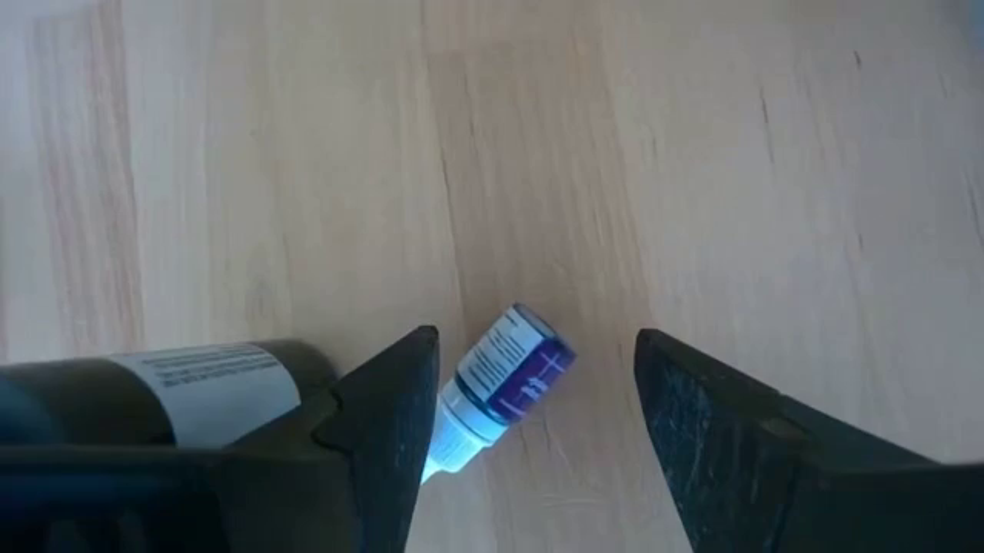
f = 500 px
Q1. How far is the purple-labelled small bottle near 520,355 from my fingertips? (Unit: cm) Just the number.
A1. 1.8

